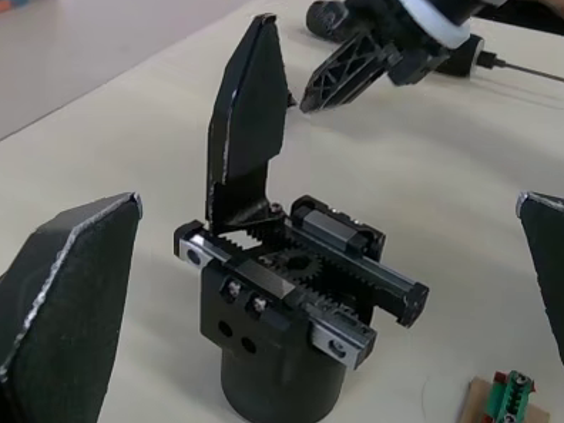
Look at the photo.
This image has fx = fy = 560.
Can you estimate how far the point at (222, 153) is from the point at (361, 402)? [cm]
11.1 centimeters
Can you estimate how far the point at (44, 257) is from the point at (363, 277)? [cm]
12.6 centimeters
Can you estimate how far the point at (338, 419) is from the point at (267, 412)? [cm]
2.9 centimeters
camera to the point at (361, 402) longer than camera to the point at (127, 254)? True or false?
true
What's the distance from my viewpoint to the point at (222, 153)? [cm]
17.1 centimeters
